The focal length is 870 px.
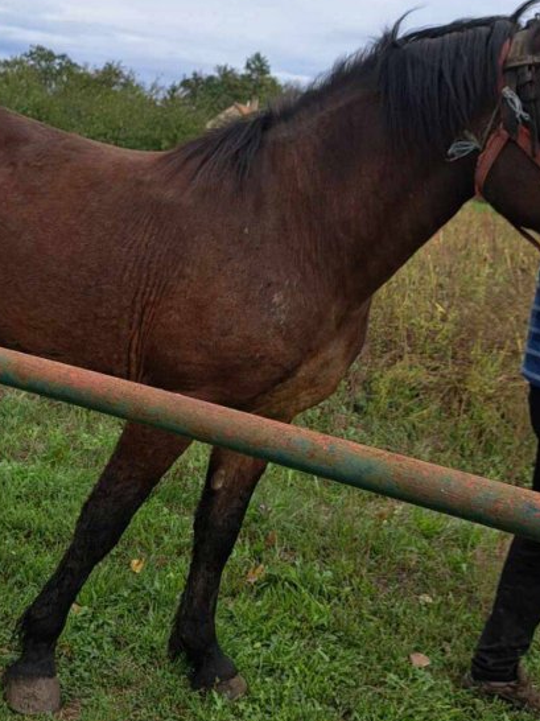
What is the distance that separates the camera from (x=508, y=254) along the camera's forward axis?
7426 mm

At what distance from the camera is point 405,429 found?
6.03 metres

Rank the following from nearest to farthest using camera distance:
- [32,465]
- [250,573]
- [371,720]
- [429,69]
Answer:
[429,69] → [371,720] → [250,573] → [32,465]

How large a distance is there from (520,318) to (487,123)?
158 inches

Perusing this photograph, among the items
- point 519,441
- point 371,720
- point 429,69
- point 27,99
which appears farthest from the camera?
point 27,99

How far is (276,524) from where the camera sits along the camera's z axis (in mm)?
4497

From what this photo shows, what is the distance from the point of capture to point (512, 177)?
2.61 metres

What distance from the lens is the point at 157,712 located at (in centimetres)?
314

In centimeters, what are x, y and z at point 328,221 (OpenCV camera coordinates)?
(19, -45, 282)

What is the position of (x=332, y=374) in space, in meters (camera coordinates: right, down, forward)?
(0.21, 0.04, 3.04)

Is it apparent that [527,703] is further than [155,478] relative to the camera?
Yes

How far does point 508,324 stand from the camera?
253 inches

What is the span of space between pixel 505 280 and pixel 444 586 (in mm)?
3261

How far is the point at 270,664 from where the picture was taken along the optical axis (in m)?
3.51

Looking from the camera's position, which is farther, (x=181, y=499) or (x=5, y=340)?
(x=181, y=499)

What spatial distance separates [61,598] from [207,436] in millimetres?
2171

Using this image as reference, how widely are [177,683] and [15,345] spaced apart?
1.32m

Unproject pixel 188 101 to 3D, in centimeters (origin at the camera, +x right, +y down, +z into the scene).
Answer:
(-229, -733, 2389)

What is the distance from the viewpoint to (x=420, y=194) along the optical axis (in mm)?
2783

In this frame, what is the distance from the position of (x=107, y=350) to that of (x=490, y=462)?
348cm

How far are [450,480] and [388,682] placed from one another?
2714 mm

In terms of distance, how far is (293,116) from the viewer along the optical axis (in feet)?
9.75

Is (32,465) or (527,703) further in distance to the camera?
(32,465)
